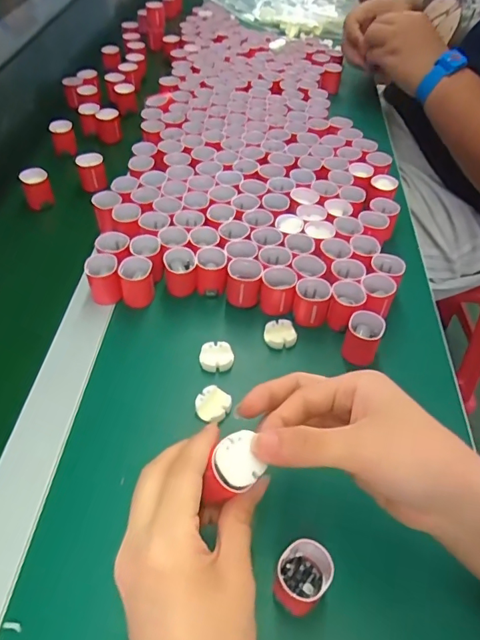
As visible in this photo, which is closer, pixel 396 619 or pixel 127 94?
pixel 396 619

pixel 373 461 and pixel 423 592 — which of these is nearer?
pixel 373 461

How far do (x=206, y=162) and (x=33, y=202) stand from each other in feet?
0.665

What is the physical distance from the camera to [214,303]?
44.8 cm

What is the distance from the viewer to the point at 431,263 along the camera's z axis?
0.763 meters

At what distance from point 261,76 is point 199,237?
1.209 feet

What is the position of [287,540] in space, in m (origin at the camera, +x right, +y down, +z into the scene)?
(0.030, 0.141, 0.314)

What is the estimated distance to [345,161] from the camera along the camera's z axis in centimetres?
55.1

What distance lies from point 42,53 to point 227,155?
140.3cm

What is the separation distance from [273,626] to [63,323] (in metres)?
0.274

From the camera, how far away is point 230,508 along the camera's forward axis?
0.255 metres

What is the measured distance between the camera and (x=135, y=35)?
2.721 ft

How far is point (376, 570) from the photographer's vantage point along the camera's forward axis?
305 millimetres

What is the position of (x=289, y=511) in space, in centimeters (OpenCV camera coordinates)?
(3.2, 12.4, 31.8)

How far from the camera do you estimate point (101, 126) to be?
0.638m

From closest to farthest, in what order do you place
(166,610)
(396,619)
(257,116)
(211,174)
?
1. (166,610)
2. (396,619)
3. (211,174)
4. (257,116)

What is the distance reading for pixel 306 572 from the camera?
11.47 inches

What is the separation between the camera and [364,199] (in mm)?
507

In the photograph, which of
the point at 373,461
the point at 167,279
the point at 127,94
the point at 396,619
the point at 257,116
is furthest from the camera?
the point at 127,94

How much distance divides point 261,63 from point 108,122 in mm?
266

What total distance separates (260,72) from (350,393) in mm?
603

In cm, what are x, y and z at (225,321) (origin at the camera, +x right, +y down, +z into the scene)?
(-1.3, 0.1, 42.9)

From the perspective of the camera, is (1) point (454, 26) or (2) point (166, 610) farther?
(1) point (454, 26)
